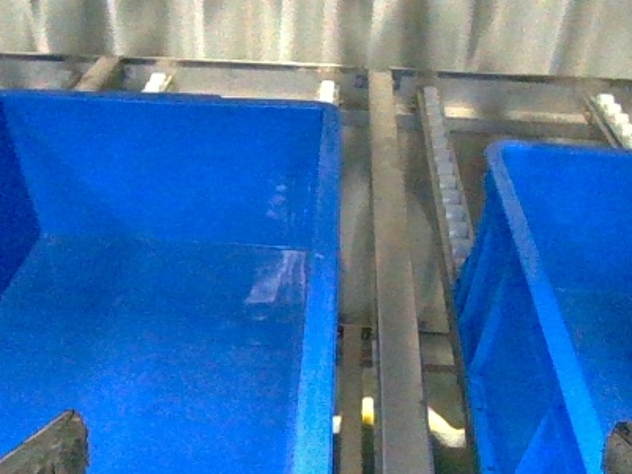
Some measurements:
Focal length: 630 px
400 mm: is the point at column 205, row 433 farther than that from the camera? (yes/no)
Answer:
yes
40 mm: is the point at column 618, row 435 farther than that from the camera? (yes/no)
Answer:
yes
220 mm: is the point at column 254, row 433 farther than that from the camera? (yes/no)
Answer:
yes
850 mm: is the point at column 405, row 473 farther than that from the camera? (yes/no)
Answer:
no
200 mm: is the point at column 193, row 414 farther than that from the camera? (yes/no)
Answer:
yes
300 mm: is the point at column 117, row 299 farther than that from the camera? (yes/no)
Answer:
yes
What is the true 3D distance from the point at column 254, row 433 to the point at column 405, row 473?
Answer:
about 149 mm
